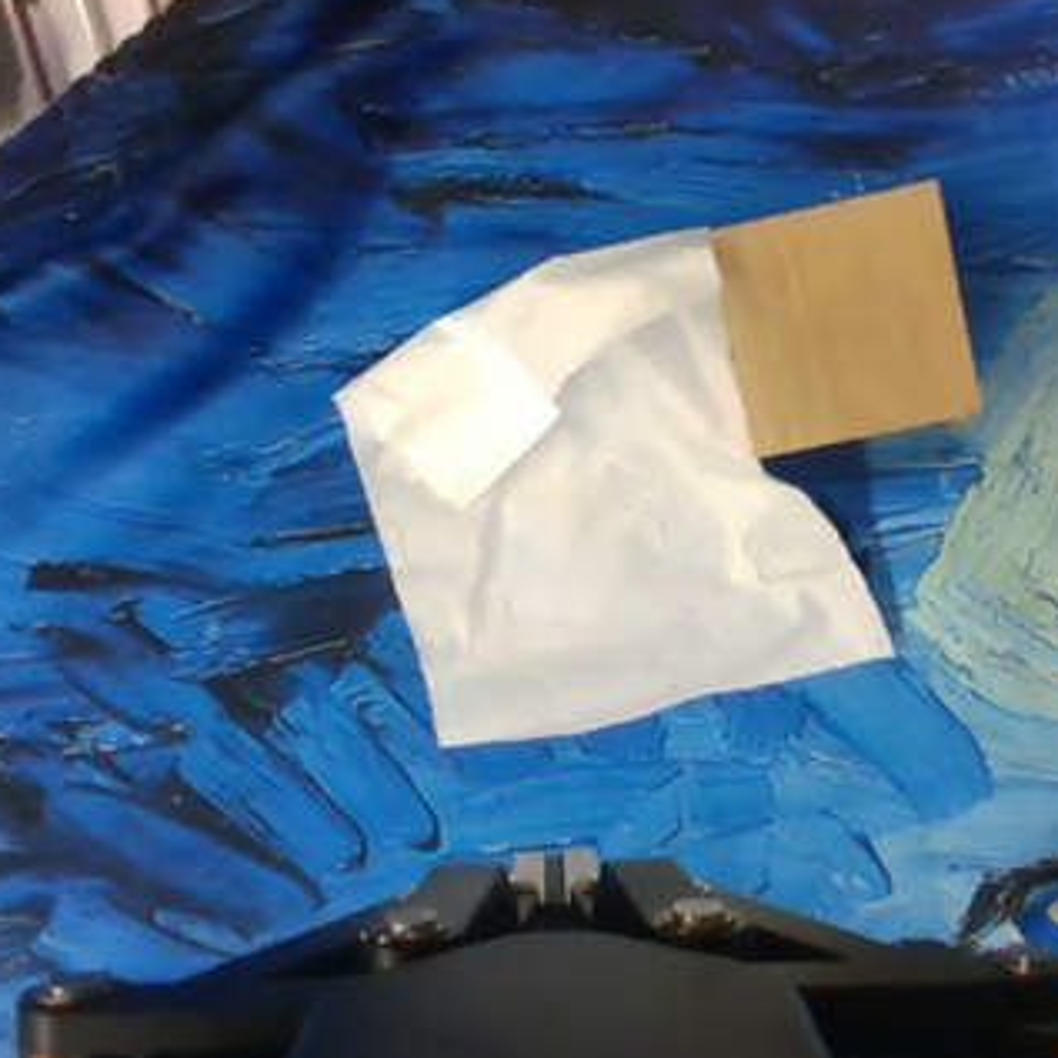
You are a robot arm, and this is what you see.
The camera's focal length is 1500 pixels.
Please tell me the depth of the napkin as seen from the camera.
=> ~0.436 metres
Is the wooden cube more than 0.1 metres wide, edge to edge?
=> no
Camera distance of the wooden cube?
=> ~0.381 metres
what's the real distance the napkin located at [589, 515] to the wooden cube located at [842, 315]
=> ~0.100 metres
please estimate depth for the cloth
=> ~0.463 metres
